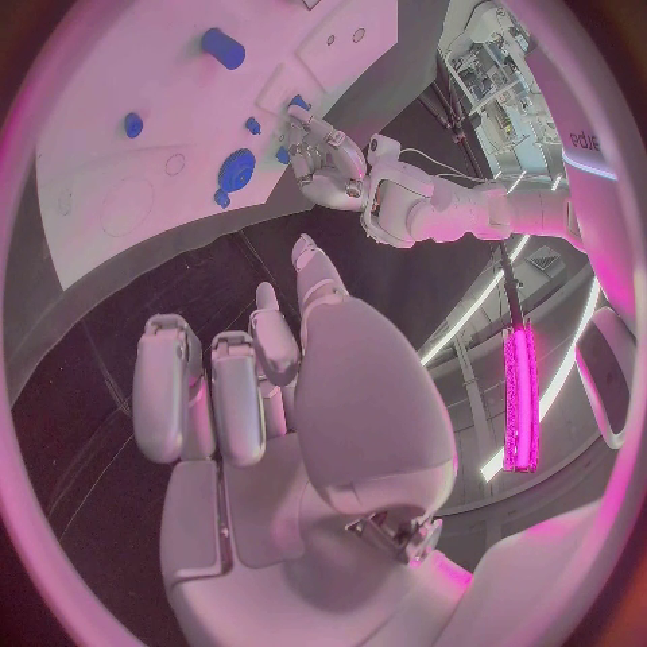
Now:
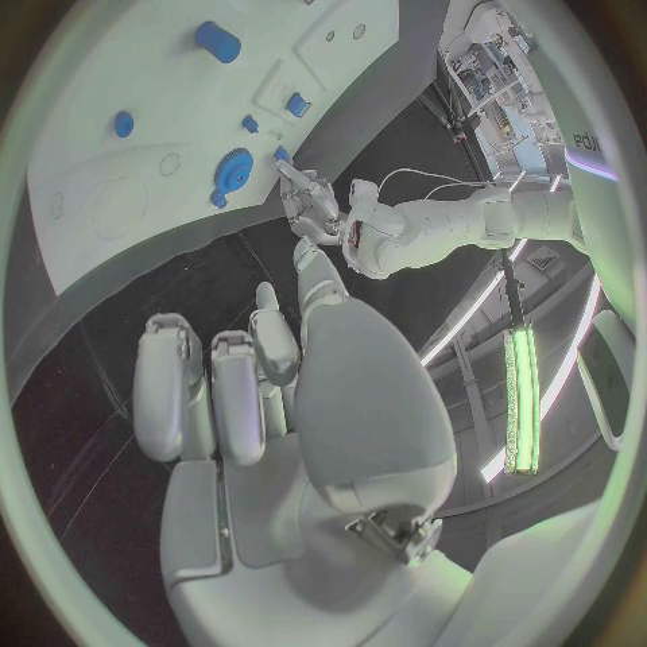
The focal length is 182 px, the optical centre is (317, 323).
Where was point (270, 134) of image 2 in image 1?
[272, 135]
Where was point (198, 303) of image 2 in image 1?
[200, 302]
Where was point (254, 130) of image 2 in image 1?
[256, 131]
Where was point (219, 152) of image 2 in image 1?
[222, 153]
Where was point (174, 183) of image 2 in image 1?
[179, 183]
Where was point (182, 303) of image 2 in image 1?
[184, 302]
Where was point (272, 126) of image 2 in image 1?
[274, 127]
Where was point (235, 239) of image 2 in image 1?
[236, 237]
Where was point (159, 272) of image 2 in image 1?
[161, 271]
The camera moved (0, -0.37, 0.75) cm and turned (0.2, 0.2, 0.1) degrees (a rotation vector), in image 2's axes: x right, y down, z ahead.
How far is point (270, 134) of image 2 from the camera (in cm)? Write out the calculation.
Same point in image 1: (272, 135)
Lens distortion: too large to triangulate
Depth ≈ 21.0 cm
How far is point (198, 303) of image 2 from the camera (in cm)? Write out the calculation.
Same point in image 1: (200, 302)
Lens distortion: too large to triangulate
Depth ≈ 67.6 cm
